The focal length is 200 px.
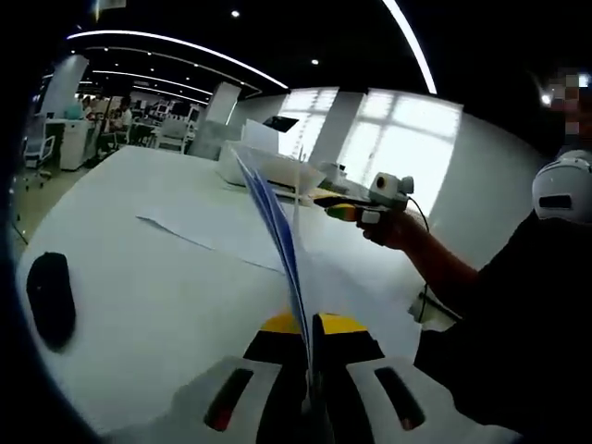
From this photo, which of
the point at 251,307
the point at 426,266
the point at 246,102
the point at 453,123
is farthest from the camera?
the point at 246,102

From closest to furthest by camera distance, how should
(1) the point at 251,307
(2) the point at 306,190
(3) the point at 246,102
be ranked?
1. (1) the point at 251,307
2. (2) the point at 306,190
3. (3) the point at 246,102

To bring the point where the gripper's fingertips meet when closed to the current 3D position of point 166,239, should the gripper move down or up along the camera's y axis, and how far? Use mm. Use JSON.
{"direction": "up", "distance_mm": 26}

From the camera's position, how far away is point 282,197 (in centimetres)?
76.5

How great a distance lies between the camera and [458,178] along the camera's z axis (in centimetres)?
191.4

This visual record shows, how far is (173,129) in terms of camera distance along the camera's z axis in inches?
85.22

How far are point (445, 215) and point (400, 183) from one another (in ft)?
7.517

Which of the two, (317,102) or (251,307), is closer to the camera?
(251,307)

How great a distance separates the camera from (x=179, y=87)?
4388 millimetres

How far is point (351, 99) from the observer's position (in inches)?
118.54

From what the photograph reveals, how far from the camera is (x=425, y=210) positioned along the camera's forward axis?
7.309 ft

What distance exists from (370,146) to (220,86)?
466.4 centimetres

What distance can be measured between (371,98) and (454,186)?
2.049 m

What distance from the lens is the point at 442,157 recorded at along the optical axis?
2058 millimetres

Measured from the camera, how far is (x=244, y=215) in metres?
0.427

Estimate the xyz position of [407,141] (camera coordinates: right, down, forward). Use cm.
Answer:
(142.8, -117.3, 240.1)

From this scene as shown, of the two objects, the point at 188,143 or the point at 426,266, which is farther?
the point at 188,143

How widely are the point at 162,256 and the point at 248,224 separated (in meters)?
0.215

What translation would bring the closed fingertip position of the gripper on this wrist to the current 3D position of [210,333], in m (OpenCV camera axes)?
(-0.083, 0.046, 0.008)

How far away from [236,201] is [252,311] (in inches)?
14.96

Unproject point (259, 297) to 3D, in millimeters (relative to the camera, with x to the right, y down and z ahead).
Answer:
(-57, 87, 207)

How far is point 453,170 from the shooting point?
195.5 centimetres

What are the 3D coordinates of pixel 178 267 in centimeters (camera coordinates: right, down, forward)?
(-15.2, 5.3, 18.4)

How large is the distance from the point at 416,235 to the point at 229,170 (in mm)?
619

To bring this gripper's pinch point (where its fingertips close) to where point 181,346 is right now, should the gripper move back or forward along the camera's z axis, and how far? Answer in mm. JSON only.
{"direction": "back", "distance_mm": 20}

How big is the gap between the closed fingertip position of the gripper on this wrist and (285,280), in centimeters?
14.2

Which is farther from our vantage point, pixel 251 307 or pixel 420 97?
pixel 420 97
